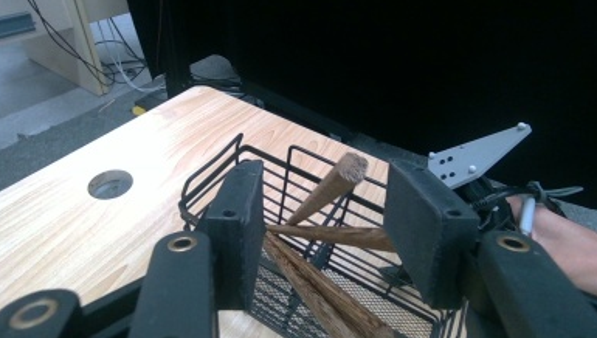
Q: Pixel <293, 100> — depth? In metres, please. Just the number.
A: 1.48
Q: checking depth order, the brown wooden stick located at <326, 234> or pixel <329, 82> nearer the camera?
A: brown wooden stick located at <326, 234>
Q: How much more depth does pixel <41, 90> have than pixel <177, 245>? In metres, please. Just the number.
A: 1.48
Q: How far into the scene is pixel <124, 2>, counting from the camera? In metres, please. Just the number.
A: 1.48
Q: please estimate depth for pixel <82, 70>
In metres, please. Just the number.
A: 1.52
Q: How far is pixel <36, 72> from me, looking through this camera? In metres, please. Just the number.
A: 1.66
